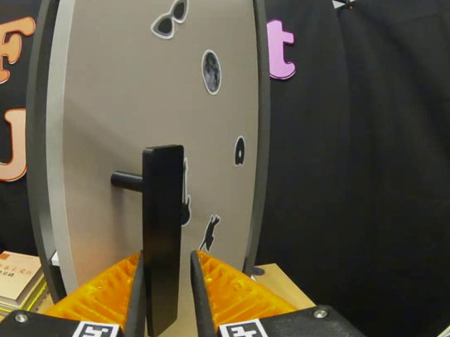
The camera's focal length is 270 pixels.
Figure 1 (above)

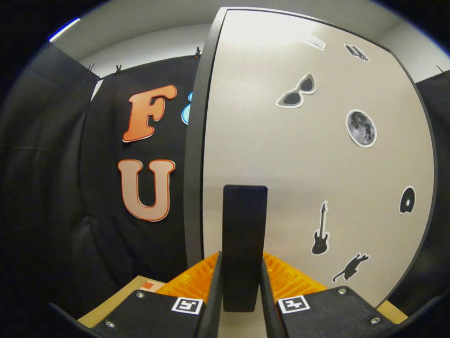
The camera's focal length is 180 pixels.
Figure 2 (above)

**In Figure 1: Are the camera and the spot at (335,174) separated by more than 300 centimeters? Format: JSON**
{"result": false}

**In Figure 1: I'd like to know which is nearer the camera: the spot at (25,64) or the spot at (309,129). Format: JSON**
{"result": "spot at (25,64)"}

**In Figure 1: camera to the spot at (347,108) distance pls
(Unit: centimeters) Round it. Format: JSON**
{"result_cm": 102}

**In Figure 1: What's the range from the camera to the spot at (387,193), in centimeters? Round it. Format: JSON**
{"result_cm": 92}

